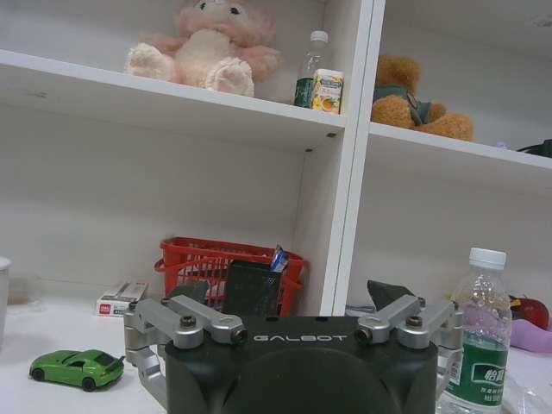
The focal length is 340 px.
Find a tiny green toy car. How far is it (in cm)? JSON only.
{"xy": [78, 368], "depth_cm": 30.7}
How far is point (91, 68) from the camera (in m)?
0.450
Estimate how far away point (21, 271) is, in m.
0.653
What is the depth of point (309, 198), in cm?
65.2
